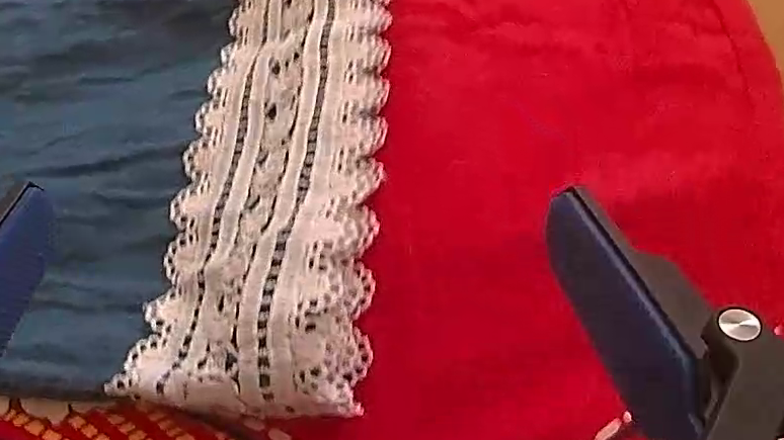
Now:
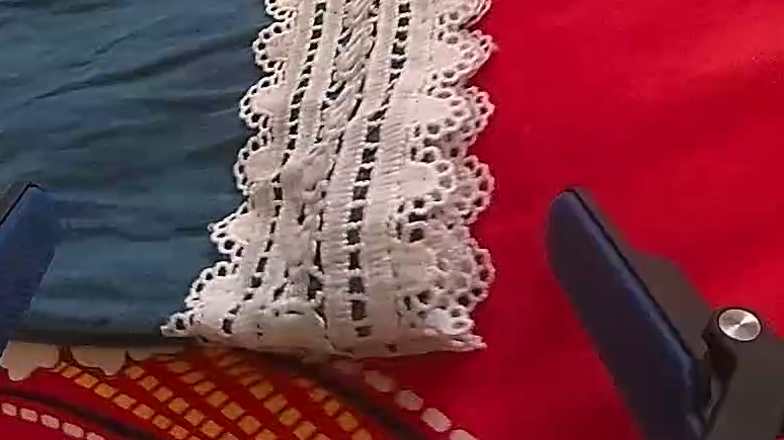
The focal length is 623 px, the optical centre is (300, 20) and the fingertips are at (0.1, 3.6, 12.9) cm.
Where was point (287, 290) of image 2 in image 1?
[208, 362]
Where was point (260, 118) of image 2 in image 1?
[187, 221]
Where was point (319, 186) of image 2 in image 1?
[236, 283]
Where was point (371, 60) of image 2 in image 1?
[282, 183]
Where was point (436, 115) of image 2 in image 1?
[331, 234]
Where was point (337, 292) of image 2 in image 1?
[249, 366]
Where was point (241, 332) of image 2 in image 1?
[171, 392]
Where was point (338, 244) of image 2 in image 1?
[250, 329]
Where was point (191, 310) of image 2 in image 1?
[129, 373]
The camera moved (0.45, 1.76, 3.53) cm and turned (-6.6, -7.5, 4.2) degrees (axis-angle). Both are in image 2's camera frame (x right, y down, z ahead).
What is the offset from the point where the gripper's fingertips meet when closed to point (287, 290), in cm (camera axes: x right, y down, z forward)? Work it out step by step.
Match in image 1: (208, 362)
Lens distortion: too large to triangulate
Depth ≈ 11.9 cm
Right of the camera ≈ -0.3 cm
Down from the camera ≈ 5.5 cm
Offset = (right, down, depth) − fingertips = (-0.3, 5.5, 11.9) − (0.1, 3.6, 12.9) = (-0.4, 1.9, -1.0) cm
Between the fingers? maybe
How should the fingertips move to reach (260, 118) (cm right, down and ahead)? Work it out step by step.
Match in image 1: (187, 221)
Lens distortion: too large to triangulate
Depth ≈ 17.2 cm
Right of the camera = (x − centre x) × depth ÷ focal length = (260 − 300) × 17.2 ÷ 623 = -1.1 cm
Down from the camera = (y − centre y) × depth ÷ focal length = (118 − 20) × 17.2 ÷ 623 = 2.7 cm
Offset = (right, down, depth) − fingertips = (-1.1, 2.7, 17.2) − (0.1, 3.6, 12.9) = (-1.2, -0.9, 4.3) cm
Between the fingers? no
